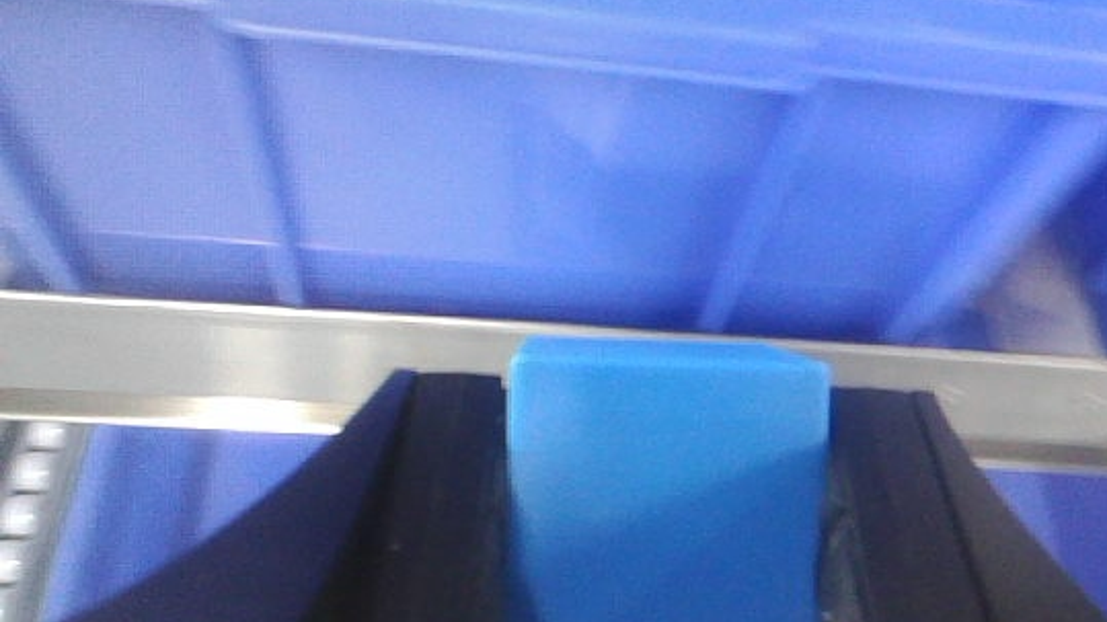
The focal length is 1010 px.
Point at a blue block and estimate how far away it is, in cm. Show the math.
Position in the image: (668, 460)
Edge pixels: (514, 511), (818, 517)
Span in pixels = sqrt((818 - 514)^2 + (517 - 511)^2) = 304 px
True span ≈ 3.2 cm
Depth = focal length * true span / span in pixels = 1010 * 3.2 / 304 = 10.6 cm
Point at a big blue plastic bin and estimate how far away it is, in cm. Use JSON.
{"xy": [746, 60], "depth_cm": 23.4}
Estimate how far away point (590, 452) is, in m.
0.10
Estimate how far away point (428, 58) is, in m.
0.23
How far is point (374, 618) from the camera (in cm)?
7.9
